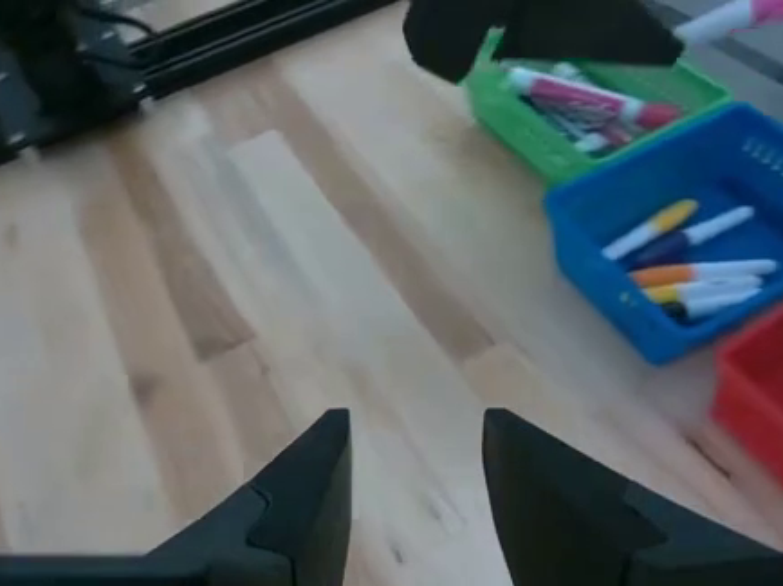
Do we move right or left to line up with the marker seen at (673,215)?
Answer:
Right.
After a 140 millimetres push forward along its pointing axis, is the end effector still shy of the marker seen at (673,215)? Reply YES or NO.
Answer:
YES.
